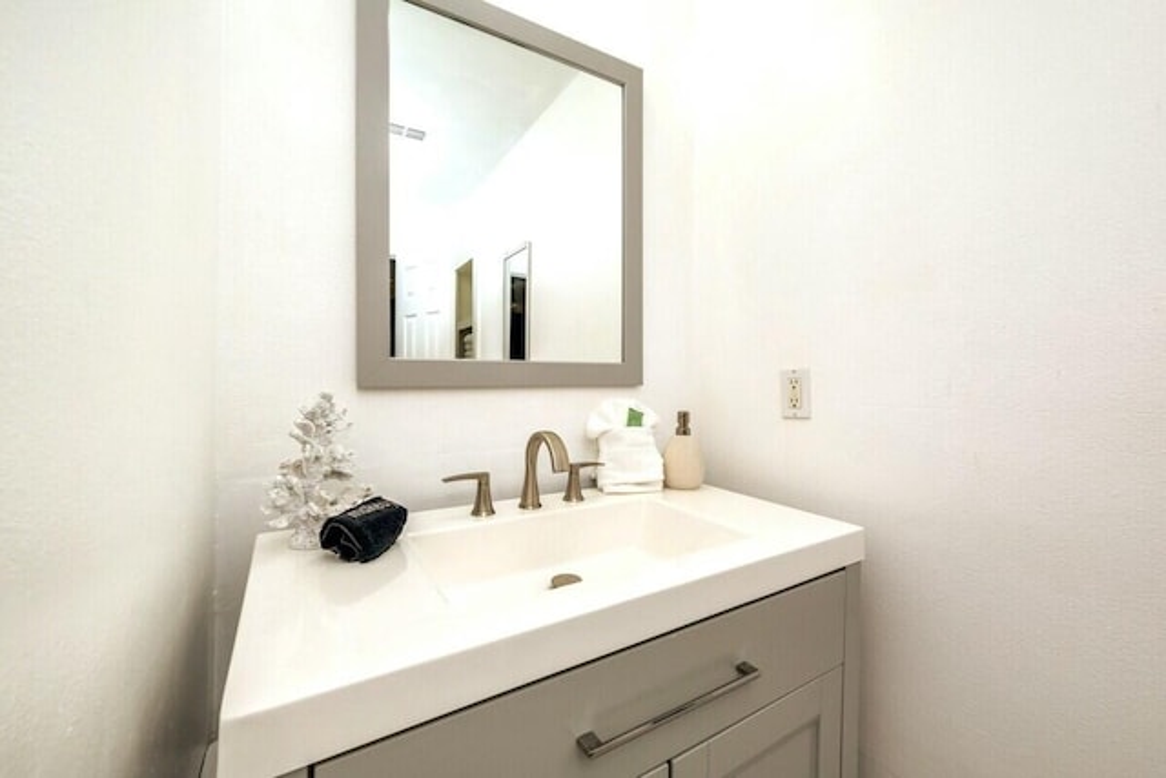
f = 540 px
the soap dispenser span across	0.08 metres
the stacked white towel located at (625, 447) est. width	0.11 metres
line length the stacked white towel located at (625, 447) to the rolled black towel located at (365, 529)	0.52 metres
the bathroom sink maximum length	0.55 metres
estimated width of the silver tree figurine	0.13 metres
